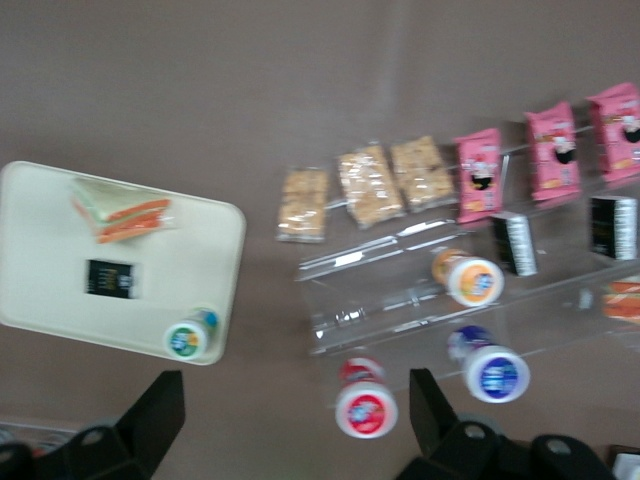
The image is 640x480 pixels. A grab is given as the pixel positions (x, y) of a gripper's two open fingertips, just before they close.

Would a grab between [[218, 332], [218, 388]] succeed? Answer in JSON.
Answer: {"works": false, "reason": "slips"}

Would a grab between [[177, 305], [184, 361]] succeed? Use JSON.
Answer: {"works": true}

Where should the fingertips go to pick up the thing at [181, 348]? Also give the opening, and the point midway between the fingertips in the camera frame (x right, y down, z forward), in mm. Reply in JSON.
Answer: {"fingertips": [[173, 316], [212, 352]], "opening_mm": 78, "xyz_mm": [-194, 138, 565]}

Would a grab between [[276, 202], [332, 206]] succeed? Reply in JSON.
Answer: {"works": true}

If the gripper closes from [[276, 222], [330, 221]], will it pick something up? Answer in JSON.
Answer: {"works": true}

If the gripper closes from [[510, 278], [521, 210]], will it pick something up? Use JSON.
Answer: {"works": true}

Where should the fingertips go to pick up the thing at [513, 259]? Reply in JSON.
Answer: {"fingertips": [[515, 277], [516, 207]]}

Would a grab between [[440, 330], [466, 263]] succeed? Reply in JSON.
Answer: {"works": false, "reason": "finger_hits_object"}

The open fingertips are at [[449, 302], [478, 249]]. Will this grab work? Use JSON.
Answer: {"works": true}

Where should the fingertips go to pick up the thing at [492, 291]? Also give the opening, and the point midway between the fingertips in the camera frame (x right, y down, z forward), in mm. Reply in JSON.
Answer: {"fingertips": [[449, 304], [486, 251]], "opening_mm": 77, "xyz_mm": [172, 46, 461]}

